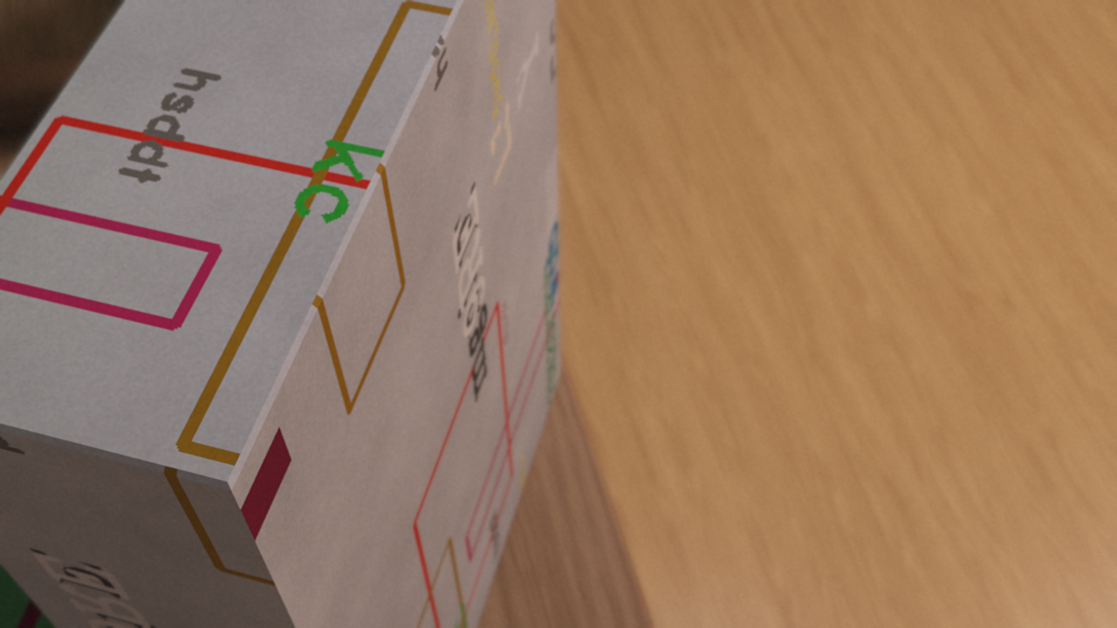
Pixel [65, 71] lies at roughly 0.49 m from the camera.
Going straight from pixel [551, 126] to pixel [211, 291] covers 0.15 m.
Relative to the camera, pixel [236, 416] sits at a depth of 0.18 m.
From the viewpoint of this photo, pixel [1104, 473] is 1.09 m away.
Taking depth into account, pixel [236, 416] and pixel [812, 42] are 1.29 m apart.
